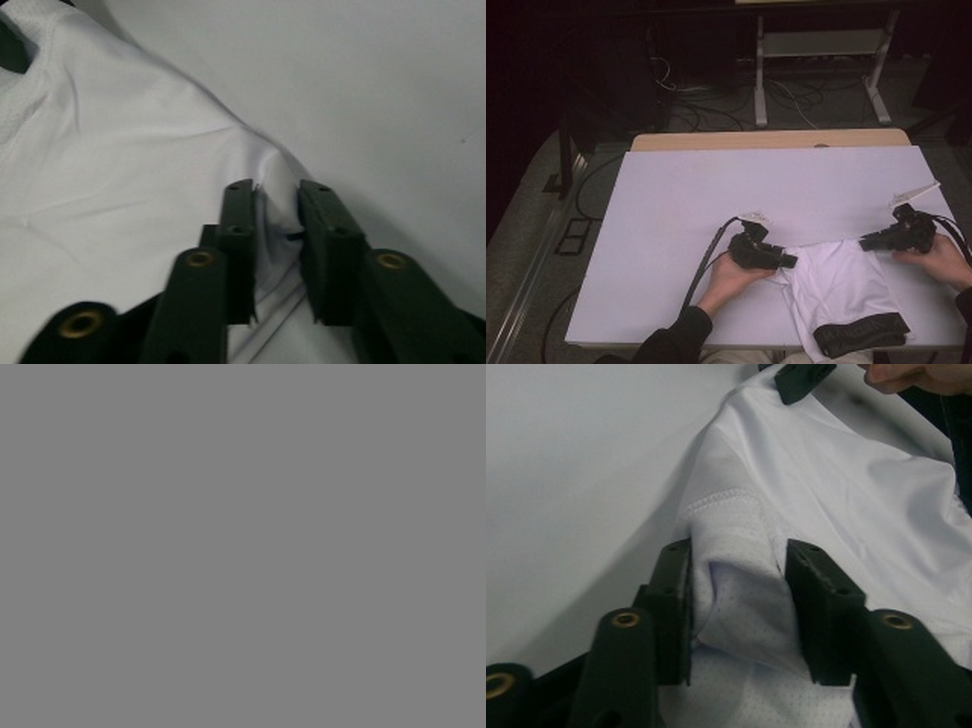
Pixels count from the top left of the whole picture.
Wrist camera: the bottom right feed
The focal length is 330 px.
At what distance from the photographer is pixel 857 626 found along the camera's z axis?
2.81 inches

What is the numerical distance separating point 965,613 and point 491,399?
248mm

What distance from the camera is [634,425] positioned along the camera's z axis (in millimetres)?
146

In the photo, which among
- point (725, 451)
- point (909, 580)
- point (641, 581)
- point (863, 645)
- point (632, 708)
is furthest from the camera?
point (909, 580)

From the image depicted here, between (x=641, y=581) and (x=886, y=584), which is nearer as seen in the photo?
(x=641, y=581)

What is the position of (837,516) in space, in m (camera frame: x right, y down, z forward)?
(0.058, -0.016, 0.180)

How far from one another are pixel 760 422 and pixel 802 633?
127 mm

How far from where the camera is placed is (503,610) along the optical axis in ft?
0.276

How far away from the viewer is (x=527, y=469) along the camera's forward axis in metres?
0.108

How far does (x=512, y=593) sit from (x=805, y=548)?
3.28 inches

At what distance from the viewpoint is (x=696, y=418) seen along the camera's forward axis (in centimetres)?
17.2

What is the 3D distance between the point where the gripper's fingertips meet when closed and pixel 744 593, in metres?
0.026

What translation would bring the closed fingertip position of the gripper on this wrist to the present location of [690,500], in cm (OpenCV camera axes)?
(-1.8, -2.2, 0.3)

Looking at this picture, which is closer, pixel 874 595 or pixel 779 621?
pixel 779 621

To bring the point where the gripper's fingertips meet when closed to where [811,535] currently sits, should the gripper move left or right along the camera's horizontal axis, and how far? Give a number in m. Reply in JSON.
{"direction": "right", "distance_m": 0.035}

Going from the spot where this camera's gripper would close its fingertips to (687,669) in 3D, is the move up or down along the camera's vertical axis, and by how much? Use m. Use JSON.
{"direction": "down", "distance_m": 0.023}

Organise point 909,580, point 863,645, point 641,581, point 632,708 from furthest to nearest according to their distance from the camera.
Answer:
point 909,580, point 641,581, point 863,645, point 632,708

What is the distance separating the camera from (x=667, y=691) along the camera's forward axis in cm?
7.9

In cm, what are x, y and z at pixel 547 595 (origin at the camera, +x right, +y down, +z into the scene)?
(-5.3, 1.4, 9.2)

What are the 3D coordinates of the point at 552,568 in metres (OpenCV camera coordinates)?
(-0.054, 0.007, 0.096)

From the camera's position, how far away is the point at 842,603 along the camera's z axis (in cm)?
7.3

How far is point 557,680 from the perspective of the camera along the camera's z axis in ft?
0.196

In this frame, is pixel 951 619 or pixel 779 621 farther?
pixel 951 619

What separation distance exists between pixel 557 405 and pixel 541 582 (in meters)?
0.079

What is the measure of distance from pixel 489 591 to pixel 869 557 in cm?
16.5

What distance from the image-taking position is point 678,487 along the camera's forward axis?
0.458ft

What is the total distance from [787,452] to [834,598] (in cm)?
12.4
